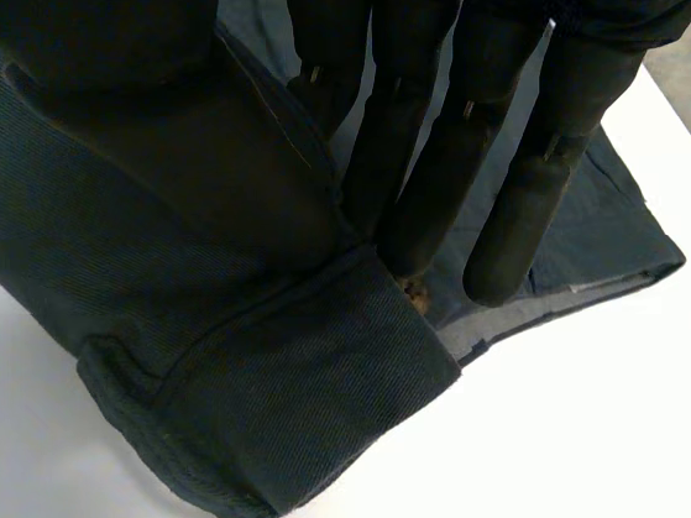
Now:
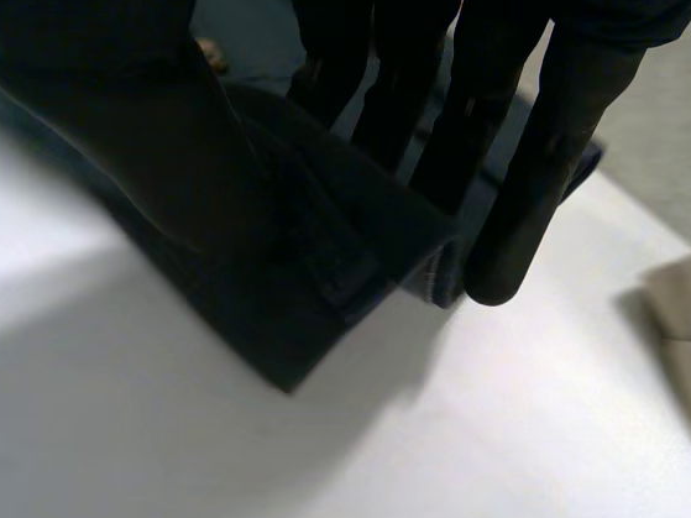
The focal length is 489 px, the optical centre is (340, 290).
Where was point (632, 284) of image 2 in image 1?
out of view
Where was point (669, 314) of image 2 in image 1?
out of view
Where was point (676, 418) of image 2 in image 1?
out of view
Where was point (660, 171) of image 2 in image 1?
out of view
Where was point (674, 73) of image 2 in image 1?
out of view
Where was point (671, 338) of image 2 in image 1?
out of view
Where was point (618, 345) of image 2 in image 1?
out of view
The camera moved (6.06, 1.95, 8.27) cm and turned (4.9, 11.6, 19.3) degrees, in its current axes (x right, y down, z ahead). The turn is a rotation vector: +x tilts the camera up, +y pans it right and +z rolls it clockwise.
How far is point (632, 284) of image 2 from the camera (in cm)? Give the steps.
Same point in image 1: out of view, so can't triangulate
Depth by eye ≈ 33.2 cm
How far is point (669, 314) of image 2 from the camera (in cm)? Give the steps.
Same point in image 1: out of view, so can't triangulate
Depth by eye ≈ 24.9 cm
